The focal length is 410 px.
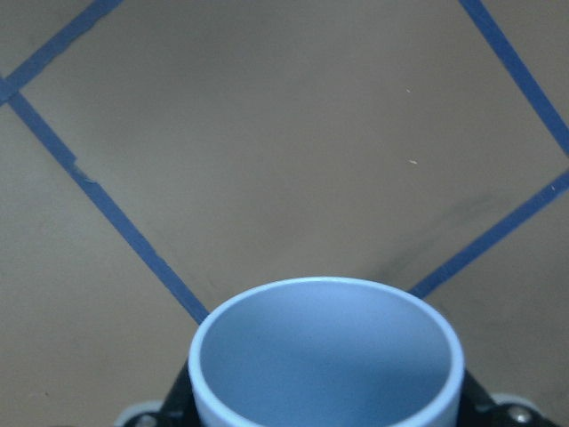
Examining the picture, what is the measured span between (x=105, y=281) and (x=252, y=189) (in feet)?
0.348

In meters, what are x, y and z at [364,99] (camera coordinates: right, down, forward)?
(0.045, -0.066, 0.239)

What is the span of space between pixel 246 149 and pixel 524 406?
0.599 ft

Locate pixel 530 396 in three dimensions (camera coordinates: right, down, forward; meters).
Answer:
(0.156, 0.117, 0.263)

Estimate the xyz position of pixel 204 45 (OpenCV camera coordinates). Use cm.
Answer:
(-4.7, -9.5, 23.4)

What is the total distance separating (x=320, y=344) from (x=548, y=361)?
0.192 metres

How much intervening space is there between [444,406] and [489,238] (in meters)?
0.156

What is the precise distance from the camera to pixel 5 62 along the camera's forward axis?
23.4 cm

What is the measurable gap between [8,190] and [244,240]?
14.2cm

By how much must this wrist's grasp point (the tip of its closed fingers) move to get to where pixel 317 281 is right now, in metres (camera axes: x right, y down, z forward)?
(0.001, -0.031, 0.002)

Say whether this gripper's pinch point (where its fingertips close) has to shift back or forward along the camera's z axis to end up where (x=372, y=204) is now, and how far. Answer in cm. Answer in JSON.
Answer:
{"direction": "forward", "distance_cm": 8.7}

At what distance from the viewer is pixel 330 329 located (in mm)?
154

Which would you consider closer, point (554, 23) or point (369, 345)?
point (369, 345)

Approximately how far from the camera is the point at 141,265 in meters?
0.251

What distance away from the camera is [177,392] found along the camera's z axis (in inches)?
4.72

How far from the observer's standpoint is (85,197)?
24.5 centimetres

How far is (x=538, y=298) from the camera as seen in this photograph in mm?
255

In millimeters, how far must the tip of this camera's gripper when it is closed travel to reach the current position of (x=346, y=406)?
21

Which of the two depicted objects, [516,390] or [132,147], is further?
[516,390]

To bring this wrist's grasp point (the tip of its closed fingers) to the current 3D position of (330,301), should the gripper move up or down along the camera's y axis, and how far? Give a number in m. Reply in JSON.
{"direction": "up", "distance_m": 0.025}

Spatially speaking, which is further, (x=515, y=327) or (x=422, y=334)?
(x=515, y=327)

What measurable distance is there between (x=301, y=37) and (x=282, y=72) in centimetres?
2.2

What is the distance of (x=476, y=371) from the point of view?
0.856ft

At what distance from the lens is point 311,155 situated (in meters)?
0.243

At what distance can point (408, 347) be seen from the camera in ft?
0.474

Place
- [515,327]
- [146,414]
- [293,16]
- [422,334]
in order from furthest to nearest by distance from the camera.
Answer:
[515,327] → [293,16] → [422,334] → [146,414]

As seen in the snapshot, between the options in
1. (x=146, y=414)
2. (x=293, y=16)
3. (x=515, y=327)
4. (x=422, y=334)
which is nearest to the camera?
(x=146, y=414)
